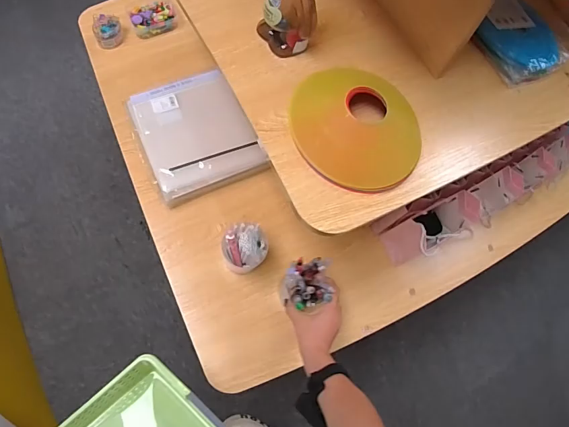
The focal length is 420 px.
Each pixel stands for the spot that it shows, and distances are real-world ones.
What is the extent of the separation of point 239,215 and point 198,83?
27.9cm

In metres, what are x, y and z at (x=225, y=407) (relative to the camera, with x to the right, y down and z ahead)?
(-0.172, 0.623, 1.223)

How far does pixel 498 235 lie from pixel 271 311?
22.35 inches

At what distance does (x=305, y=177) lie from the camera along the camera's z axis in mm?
509

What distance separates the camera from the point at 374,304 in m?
0.777

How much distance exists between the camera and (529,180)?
0.783 m

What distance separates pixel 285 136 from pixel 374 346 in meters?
1.045

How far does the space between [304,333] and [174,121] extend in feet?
1.532

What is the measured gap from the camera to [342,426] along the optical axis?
44.4 centimetres

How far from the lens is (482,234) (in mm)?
886

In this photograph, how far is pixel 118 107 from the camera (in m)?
0.836

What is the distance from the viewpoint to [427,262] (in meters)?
0.834

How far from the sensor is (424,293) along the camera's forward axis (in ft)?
2.662

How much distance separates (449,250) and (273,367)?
0.450 m

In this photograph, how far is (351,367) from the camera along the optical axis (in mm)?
1325

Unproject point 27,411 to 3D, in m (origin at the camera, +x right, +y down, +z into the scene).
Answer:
(-0.918, 0.740, 1.179)

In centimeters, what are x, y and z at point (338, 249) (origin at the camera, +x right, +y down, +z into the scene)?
(10.6, 6.8, 80.2)
